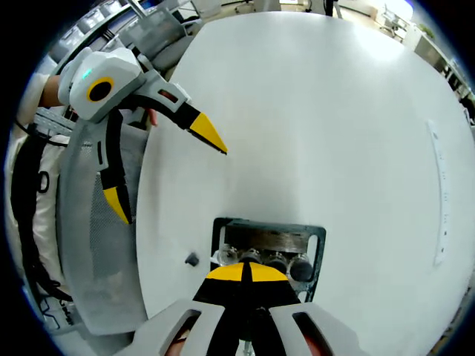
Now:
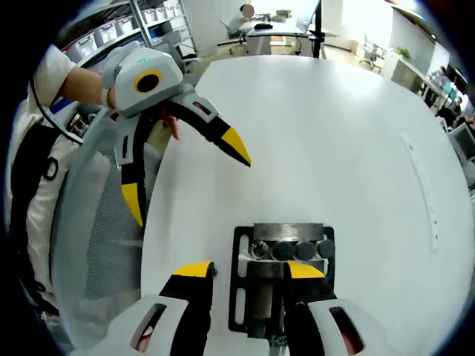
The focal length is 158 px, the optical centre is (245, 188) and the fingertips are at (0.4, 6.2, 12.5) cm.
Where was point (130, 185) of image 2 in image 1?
[110, 189]
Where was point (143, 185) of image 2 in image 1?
[124, 184]
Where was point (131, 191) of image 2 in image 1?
[112, 195]
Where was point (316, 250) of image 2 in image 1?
[290, 265]
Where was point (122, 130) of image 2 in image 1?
[94, 135]
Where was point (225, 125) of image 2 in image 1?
[194, 111]
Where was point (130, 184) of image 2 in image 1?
[110, 188]
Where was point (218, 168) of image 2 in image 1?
[201, 153]
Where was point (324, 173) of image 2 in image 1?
[328, 158]
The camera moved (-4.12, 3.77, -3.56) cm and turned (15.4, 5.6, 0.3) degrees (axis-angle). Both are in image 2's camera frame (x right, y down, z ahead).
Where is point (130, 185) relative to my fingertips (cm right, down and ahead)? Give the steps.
Same point in image 1: (110, 189)
Lens distortion: too large to triangulate
Estimated depth ~ 13.5 cm
Right of the camera ~ -12.2 cm
Down from the camera ~ -0.3 cm
Offset = (right, down, depth) - fingertips = (-12.2, -0.3, 13.5) - (0.4, 6.2, 12.5) = (-12.6, -6.5, 1.0) cm
Between the fingers? no
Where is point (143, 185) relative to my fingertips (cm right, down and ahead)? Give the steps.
Same point in image 1: (124, 184)
Lens distortion: too large to triangulate
Estimated depth ~ 15.3 cm
Right of the camera ~ -11.6 cm
Down from the camera ~ -0.3 cm
Offset = (right, down, depth) - fingertips = (-11.6, -0.3, 15.3) - (0.4, 6.2, 12.5) = (-12.0, -6.5, 2.8) cm
Between the fingers? no
